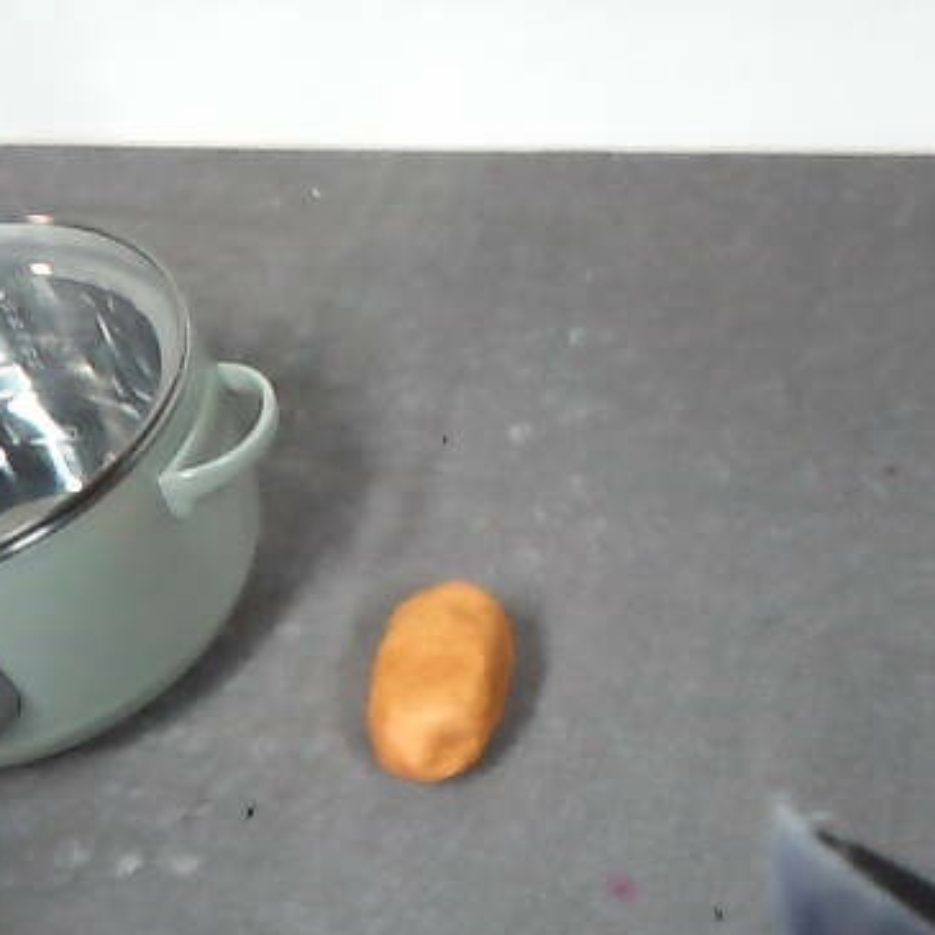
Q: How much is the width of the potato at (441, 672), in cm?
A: That'd be about 5.5 cm.
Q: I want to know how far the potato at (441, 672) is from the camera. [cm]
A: Roughly 45.8 cm.
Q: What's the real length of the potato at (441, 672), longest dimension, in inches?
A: It comes to about 3.4 in.
